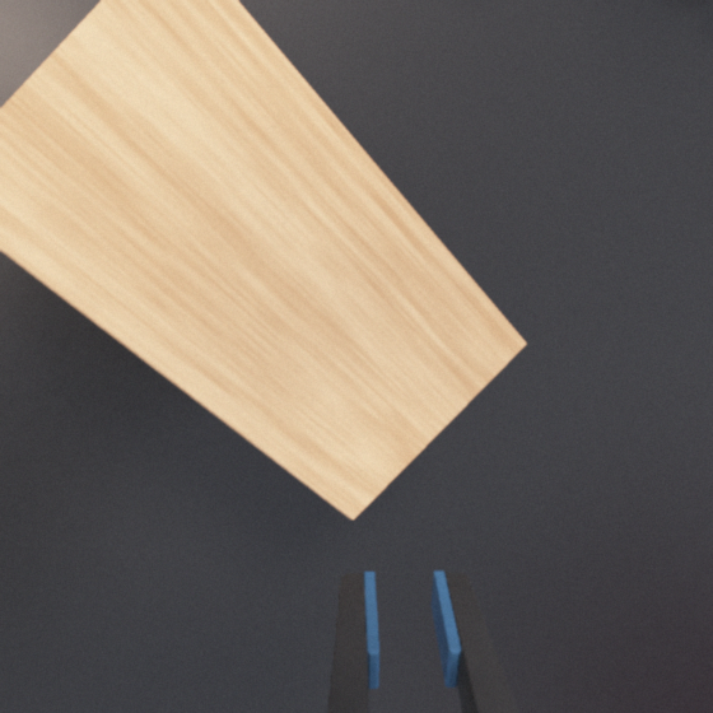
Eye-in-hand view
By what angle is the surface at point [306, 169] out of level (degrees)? Roughly 0 degrees
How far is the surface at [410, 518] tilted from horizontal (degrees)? Roughly 0 degrees
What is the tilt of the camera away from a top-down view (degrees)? Roughly 24 degrees
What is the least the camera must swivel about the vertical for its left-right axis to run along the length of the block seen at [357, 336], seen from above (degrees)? Roughly 46 degrees
